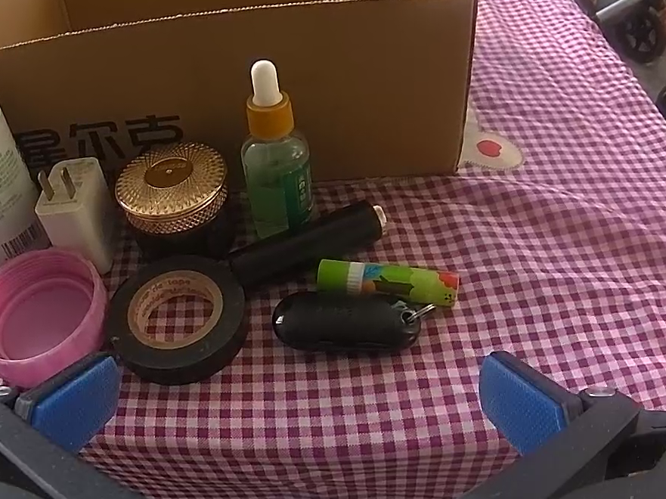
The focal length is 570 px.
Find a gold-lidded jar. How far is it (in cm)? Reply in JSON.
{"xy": [173, 189], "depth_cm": 26.3}
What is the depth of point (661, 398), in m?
0.204
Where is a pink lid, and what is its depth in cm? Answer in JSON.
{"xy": [38, 312], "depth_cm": 26.5}
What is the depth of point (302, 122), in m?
0.293
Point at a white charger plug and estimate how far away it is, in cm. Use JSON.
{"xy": [76, 209], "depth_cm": 25.7}
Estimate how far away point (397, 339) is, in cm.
23.5
